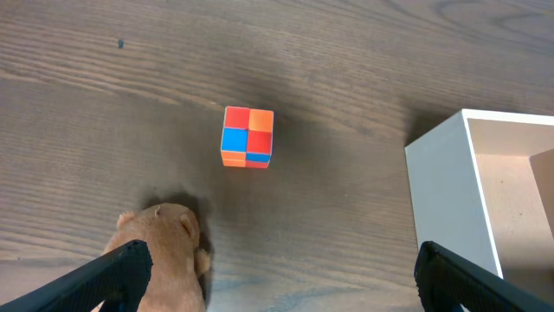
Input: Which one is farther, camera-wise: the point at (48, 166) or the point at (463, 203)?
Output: point at (48, 166)
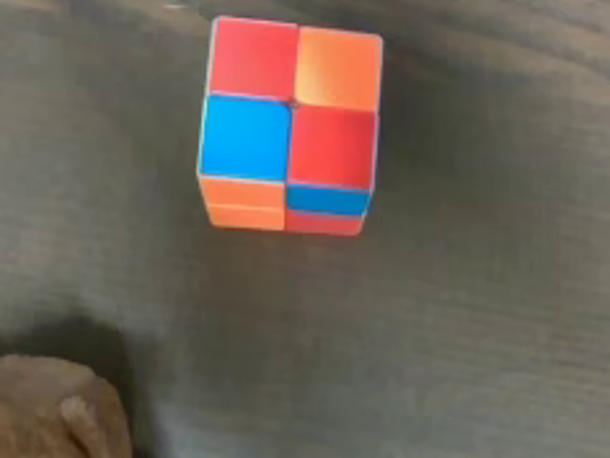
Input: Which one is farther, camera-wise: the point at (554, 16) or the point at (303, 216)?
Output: point at (554, 16)
